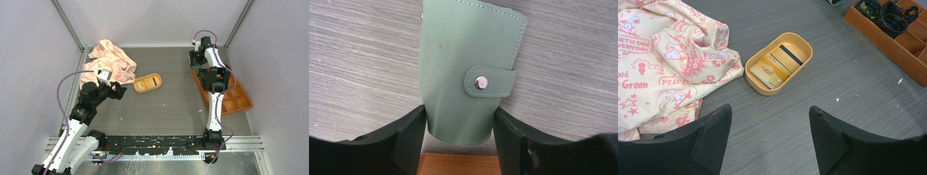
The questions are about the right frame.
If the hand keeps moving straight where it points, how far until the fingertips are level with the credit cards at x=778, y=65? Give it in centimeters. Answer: 23.1 cm
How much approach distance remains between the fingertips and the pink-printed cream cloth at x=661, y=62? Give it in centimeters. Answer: 18.0 cm
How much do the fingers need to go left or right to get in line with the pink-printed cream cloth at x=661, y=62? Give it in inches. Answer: left: 9.4 in
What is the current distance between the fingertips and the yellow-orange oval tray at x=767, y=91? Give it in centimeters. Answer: 21.4 cm
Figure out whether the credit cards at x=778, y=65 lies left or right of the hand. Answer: right
